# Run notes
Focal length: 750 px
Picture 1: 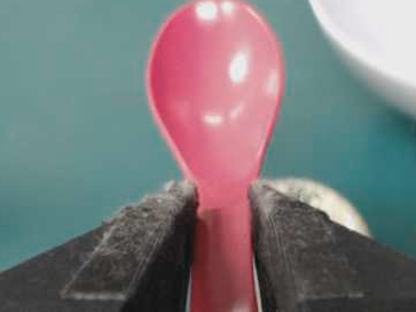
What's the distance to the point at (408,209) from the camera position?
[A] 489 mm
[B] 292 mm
[B] 292 mm
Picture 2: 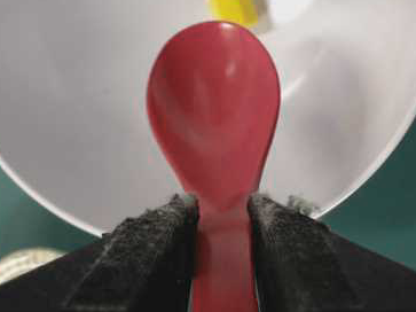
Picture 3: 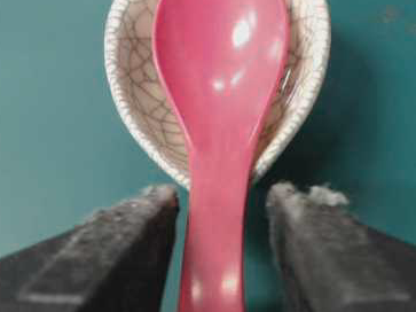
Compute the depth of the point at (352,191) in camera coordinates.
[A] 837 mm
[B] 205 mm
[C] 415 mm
[B] 205 mm
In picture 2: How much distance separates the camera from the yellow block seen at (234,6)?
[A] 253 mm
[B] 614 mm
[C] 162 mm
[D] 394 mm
[A] 253 mm
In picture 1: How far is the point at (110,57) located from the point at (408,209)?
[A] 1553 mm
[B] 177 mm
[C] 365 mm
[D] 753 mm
[B] 177 mm
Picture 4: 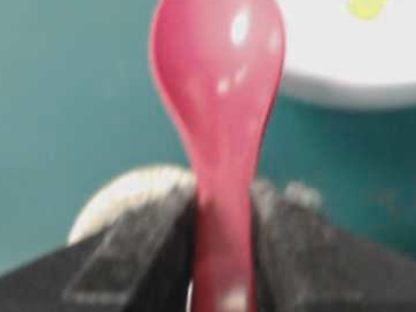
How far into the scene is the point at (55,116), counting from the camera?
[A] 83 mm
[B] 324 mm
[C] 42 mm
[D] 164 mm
[B] 324 mm
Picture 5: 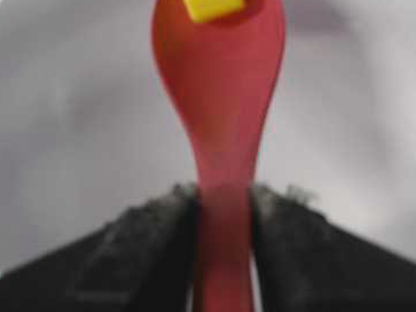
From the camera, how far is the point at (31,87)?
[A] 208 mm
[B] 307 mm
[A] 208 mm
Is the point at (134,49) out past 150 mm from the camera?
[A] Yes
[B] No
[A] Yes
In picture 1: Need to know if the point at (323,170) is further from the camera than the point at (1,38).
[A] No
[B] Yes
[A] No
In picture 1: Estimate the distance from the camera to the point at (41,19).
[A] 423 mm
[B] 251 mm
[A] 423 mm
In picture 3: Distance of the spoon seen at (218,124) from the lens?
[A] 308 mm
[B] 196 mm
[B] 196 mm
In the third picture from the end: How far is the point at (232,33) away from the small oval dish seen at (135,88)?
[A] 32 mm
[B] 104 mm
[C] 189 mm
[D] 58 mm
[A] 32 mm
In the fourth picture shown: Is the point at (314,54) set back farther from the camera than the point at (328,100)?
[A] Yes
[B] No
[A] Yes
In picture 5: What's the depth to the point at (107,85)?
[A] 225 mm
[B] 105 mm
[A] 225 mm
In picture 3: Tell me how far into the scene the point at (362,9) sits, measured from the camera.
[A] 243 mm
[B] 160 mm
[A] 243 mm
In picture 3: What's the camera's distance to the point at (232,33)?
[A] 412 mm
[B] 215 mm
[B] 215 mm
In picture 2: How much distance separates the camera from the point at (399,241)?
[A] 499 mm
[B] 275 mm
[B] 275 mm
